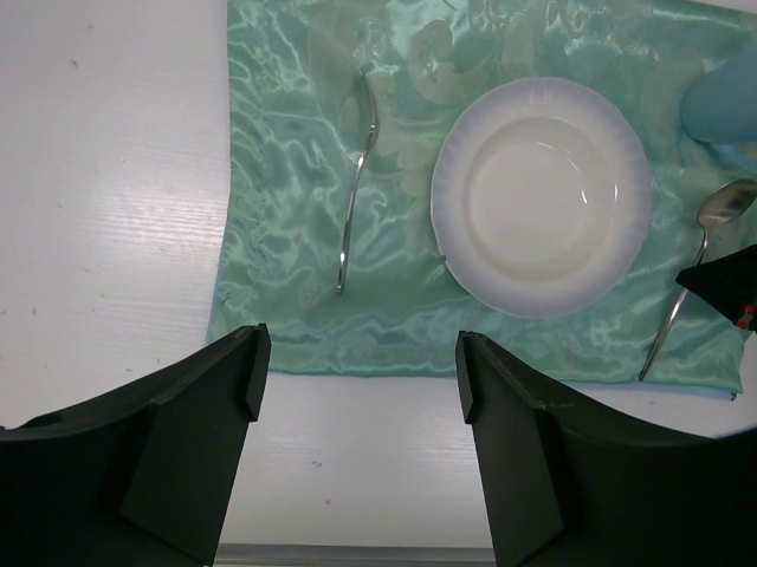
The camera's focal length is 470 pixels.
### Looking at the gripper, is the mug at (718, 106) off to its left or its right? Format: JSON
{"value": "right"}

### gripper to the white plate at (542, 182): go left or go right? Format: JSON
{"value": "right"}

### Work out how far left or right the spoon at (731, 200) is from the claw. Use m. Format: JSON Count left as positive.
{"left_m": -0.313}

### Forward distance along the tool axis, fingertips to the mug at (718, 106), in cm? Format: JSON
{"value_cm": 30.6}

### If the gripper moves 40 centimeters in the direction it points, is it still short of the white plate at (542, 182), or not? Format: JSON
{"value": false}

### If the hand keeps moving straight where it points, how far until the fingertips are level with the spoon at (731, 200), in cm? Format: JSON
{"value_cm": 23.5}

